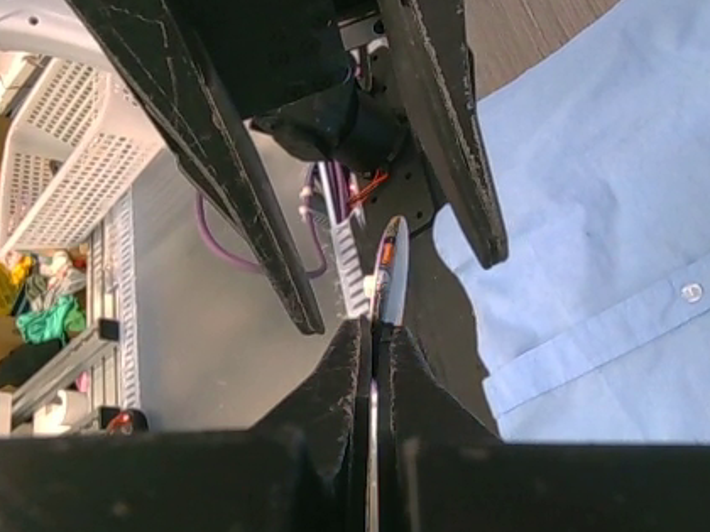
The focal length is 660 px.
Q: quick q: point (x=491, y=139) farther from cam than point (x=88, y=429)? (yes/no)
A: no
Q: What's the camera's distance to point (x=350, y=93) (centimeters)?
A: 51.1 cm
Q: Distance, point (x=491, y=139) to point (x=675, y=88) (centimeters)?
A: 13.8 cm
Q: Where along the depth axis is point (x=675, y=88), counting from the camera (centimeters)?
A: 41.1 cm
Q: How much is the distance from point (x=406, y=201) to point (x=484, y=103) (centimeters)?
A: 10.1 cm
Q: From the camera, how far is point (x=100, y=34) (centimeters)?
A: 14.3 cm
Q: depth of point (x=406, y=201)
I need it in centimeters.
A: 55.2 cm
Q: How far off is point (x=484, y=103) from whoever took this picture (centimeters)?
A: 51.9 cm
